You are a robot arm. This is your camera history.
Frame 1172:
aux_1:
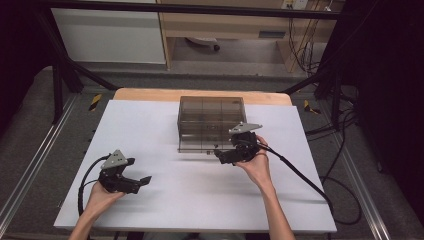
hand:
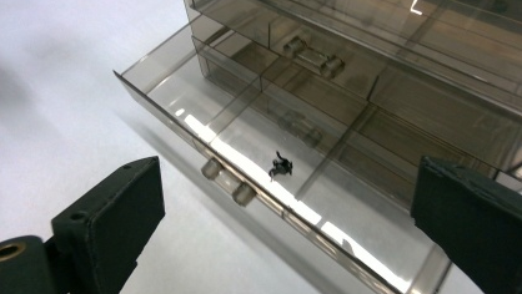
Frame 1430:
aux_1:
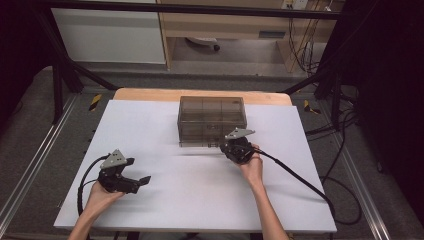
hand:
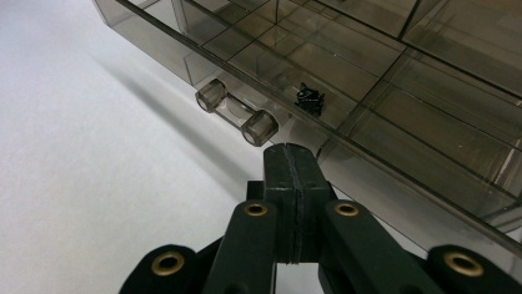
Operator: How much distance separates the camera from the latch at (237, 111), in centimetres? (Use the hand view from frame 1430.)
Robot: 11.6
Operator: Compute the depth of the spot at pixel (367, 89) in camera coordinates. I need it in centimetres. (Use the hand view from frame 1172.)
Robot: 14.7
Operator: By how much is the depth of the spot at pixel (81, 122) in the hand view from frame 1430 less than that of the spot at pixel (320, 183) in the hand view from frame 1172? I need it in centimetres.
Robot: 3.3
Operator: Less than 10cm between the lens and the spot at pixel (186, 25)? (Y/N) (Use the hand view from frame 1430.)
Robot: N
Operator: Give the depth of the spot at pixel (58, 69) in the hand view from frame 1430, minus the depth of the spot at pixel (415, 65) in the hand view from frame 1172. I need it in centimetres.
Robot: 7.6
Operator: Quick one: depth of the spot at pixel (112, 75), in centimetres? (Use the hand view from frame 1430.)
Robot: 19.4
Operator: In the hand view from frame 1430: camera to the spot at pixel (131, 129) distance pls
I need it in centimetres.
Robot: 16.9
